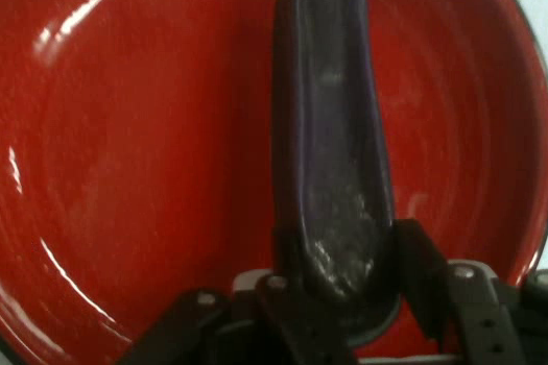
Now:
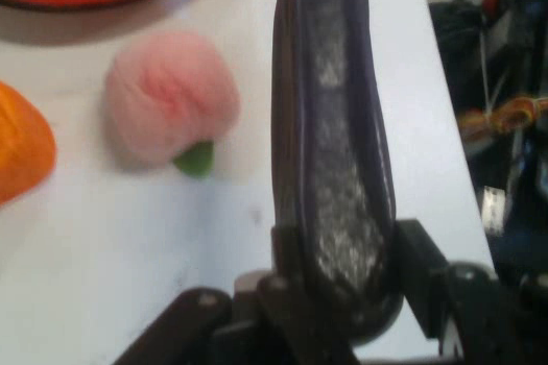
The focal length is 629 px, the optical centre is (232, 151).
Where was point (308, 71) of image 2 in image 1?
moved
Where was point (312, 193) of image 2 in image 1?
moved
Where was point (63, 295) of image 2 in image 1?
out of view
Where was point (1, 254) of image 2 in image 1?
out of view
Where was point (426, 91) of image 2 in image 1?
out of view
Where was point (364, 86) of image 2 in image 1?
moved
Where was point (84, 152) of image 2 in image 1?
out of view
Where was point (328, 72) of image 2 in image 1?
moved
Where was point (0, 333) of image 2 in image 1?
out of view
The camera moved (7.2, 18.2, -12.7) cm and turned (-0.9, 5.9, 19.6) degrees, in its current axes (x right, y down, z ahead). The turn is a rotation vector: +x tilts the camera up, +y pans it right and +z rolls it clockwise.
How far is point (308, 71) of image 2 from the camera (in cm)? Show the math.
Same point in image 1: it moved, so can't triangulate
Estimated depth ~ 18.8 cm
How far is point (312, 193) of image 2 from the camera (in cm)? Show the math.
Same point in image 1: it moved, so can't triangulate
Estimated depth ~ 17.8 cm
